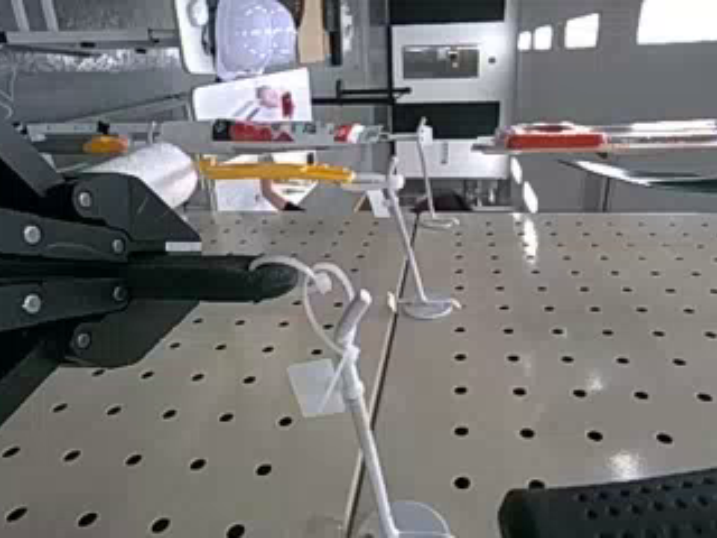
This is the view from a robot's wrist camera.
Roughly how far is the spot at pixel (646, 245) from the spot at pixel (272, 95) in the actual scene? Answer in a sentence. The spot at pixel (272, 95) lies at a distance from the spot at pixel (646, 245) of about 5.9 ft.
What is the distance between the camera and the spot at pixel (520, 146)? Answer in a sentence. The camera is separated from the spot at pixel (520, 146) by 1.3 ft.
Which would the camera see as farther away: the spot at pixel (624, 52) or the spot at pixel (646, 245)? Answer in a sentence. Comparing the spot at pixel (624, 52) with the spot at pixel (646, 245), the object at greater depth is the spot at pixel (624, 52).
